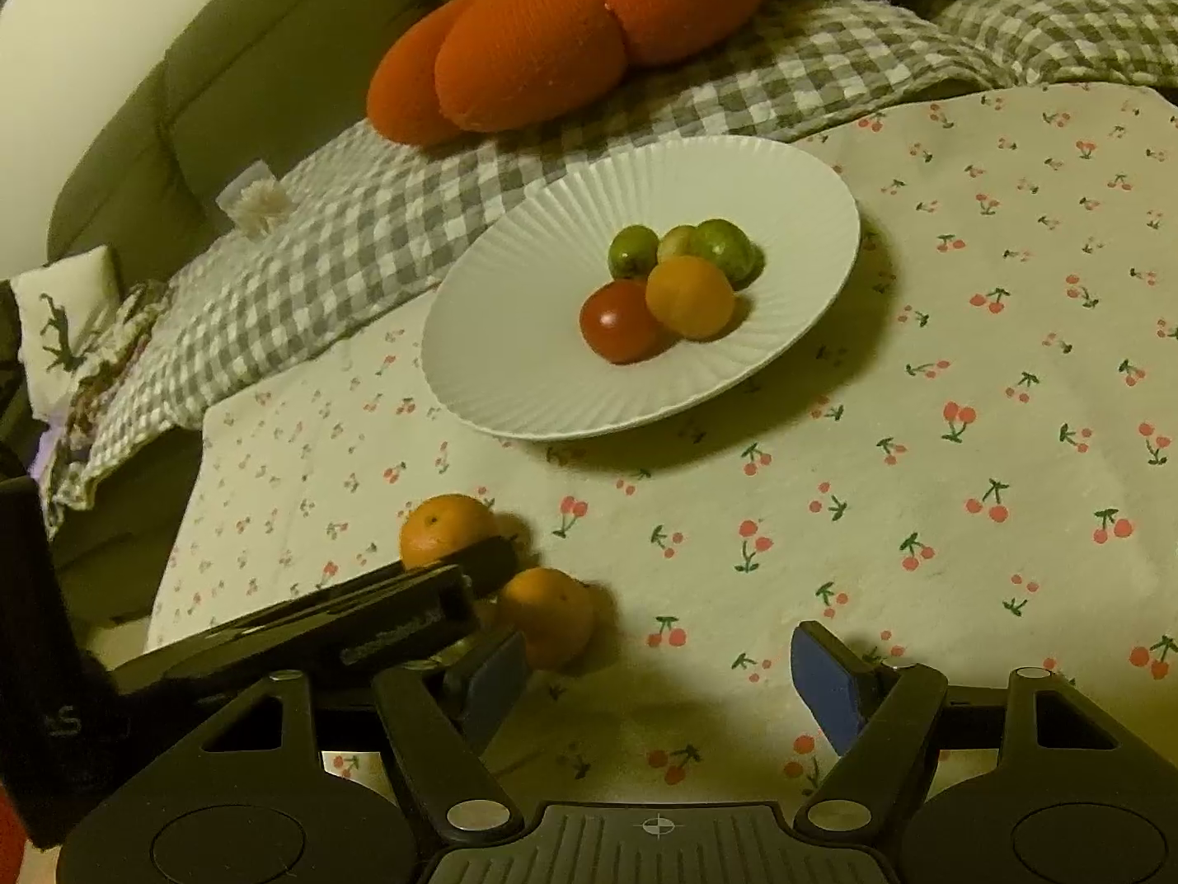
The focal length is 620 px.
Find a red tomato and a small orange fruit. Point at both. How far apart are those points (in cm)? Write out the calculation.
Red tomato: at (616, 321), depth ≈ 24.8 cm
Small orange fruit: at (551, 608), depth ≈ 19.3 cm
Offset across the image ≈ 10.9 cm
Depth offset = 24.8 − 19.3 = 5.5 cm
Distance = √(offset across the image² + depth offset²) = √(10.9² + 5.5²) = 12.2 cm
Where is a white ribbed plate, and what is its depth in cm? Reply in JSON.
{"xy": [505, 358], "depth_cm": 27.4}
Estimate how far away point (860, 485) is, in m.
0.198
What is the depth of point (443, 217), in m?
0.369
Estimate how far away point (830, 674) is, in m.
0.105
